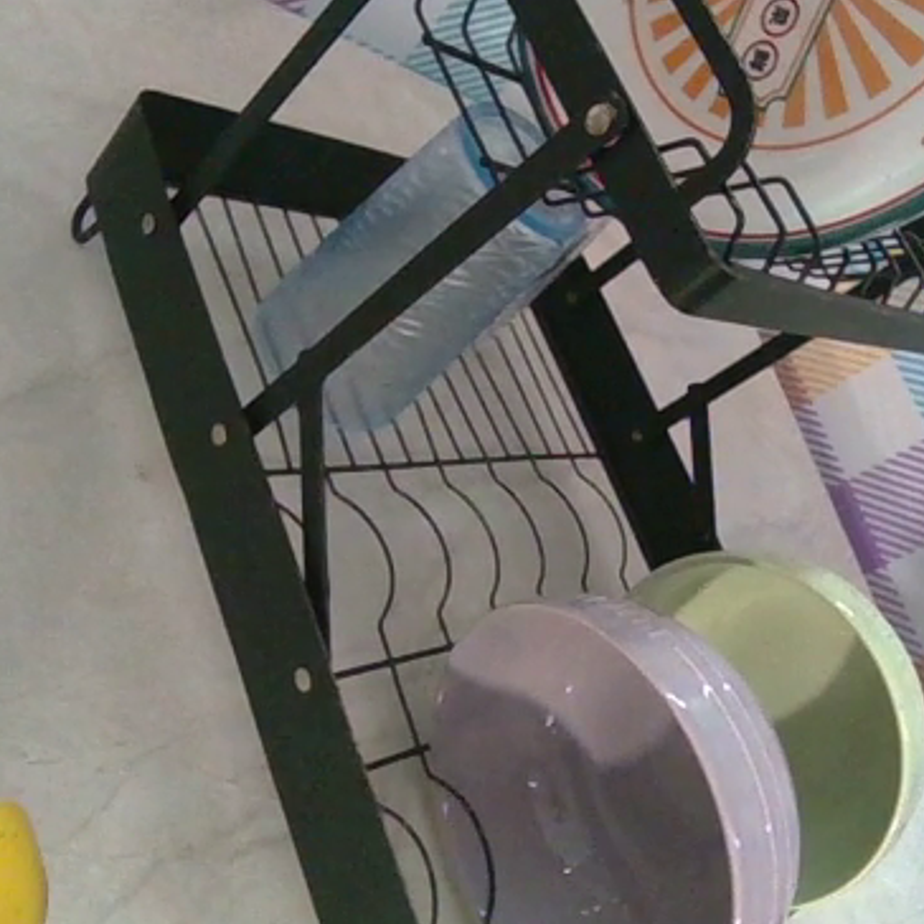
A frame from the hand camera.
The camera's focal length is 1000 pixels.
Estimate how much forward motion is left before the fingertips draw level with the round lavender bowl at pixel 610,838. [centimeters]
About 21.6 centimeters along the axis.
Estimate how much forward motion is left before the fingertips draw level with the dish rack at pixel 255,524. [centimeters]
About 23.7 centimeters along the axis.
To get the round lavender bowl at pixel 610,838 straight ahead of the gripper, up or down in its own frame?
The gripper should go down.
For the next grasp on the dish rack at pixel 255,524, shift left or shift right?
From what I can see, left.
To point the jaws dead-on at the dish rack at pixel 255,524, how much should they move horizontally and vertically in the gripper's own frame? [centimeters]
You'd move 9.7 centimeters to the left and 9.5 centimeters down.
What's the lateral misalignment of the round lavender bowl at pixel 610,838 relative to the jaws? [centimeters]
Roughly 3.0 centimeters to the right.
